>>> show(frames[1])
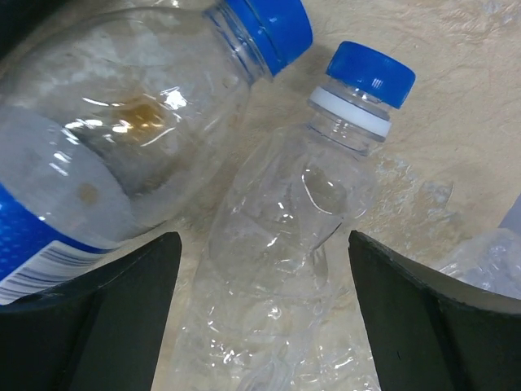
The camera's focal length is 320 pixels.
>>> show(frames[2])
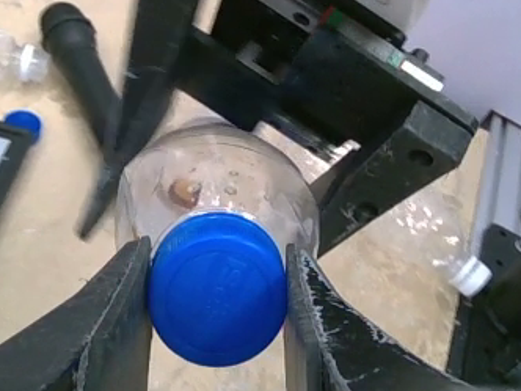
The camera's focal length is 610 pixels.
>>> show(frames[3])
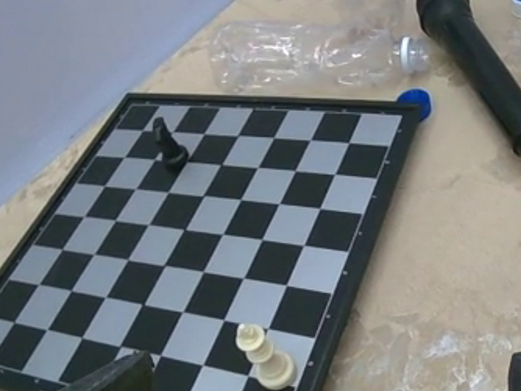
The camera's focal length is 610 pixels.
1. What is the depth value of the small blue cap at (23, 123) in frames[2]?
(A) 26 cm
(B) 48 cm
B
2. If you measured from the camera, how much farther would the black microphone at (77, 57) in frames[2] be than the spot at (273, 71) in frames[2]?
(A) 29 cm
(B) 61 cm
A
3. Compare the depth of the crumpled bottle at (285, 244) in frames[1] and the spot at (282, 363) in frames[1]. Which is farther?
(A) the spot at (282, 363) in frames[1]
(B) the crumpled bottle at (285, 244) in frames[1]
A
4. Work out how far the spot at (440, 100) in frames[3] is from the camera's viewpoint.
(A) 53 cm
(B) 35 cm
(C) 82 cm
A
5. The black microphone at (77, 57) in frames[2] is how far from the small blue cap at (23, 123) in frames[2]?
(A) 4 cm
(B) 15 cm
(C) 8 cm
C
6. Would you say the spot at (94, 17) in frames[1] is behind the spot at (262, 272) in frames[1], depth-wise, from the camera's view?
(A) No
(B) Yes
A
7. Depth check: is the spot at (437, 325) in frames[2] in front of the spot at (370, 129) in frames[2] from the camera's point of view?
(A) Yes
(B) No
B
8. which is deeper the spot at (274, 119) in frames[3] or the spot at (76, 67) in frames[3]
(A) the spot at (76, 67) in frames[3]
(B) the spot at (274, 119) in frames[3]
A
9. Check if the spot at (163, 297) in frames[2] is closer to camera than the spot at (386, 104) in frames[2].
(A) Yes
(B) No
A
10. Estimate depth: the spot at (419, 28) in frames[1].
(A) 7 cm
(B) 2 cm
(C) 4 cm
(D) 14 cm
D
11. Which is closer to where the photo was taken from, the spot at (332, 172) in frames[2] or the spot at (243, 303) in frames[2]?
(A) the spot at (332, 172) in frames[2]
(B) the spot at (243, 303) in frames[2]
B
